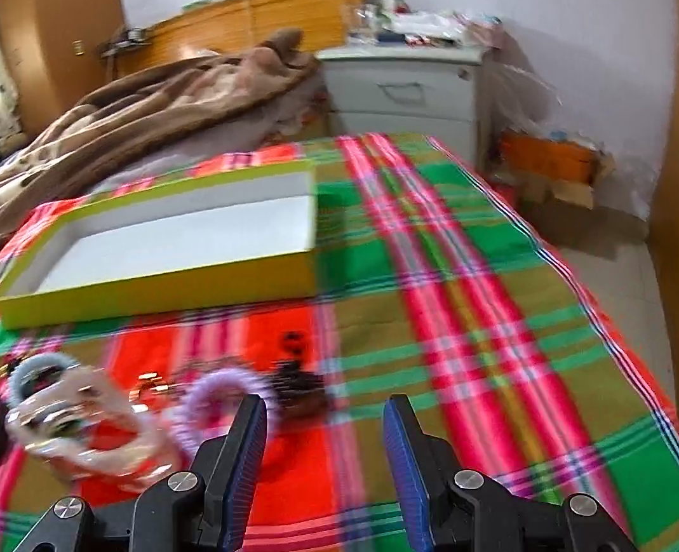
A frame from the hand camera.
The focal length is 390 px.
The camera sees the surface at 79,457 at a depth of 12.4 centimeters.
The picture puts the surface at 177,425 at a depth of 16.2 centimeters.
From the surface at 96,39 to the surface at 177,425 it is 231.6 centimeters.
